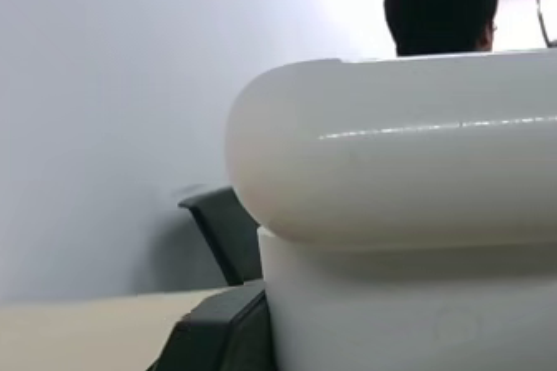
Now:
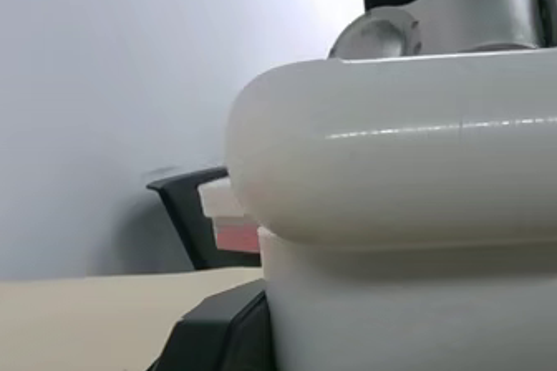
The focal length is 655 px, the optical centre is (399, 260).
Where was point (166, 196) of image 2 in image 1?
[198, 213]
